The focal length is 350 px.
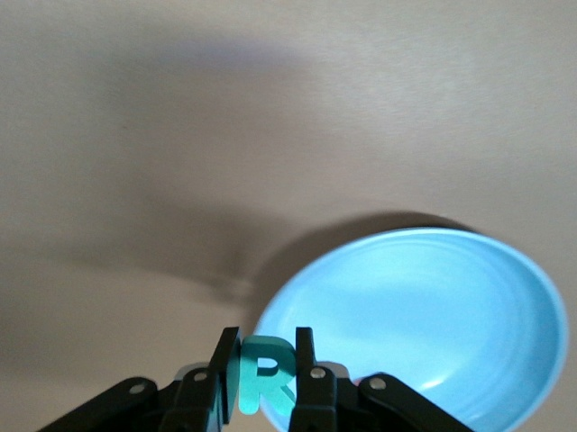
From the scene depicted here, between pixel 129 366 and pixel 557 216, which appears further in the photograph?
pixel 129 366

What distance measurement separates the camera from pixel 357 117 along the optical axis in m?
0.18

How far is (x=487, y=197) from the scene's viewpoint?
0.20 meters

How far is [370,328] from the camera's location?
0.765 feet

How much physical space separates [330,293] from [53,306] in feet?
0.60

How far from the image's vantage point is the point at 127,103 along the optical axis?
182 millimetres

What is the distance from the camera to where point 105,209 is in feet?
0.67

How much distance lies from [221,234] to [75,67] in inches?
4.53

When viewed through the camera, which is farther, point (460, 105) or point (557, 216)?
point (557, 216)

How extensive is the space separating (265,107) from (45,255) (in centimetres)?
16.5

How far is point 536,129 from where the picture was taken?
18.7cm

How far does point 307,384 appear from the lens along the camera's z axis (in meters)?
0.11

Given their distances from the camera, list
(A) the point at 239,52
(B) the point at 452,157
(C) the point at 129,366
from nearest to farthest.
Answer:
(A) the point at 239,52 → (B) the point at 452,157 → (C) the point at 129,366

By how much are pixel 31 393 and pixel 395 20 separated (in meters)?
0.35

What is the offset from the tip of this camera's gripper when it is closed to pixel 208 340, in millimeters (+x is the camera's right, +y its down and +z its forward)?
(-46, 26, 77)

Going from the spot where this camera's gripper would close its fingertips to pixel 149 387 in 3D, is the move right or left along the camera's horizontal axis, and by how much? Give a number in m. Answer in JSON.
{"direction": "left", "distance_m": 0.033}

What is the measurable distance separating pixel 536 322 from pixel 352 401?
7.08 inches

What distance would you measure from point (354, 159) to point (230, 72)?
0.08m

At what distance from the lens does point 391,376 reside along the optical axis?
111mm

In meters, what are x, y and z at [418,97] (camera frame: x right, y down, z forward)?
(0.067, -0.063, 0.181)

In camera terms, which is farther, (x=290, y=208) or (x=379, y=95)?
(x=290, y=208)

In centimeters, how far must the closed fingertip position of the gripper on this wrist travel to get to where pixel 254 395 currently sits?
2.3

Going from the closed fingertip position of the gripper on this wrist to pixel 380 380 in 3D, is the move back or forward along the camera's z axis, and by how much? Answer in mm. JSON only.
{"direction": "back", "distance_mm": 55}

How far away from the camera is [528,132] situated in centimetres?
18.8

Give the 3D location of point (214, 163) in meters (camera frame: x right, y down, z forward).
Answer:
(-0.043, -0.030, 0.194)

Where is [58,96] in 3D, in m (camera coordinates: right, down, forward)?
(-0.122, -0.063, 0.181)

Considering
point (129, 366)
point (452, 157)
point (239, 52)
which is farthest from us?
point (129, 366)
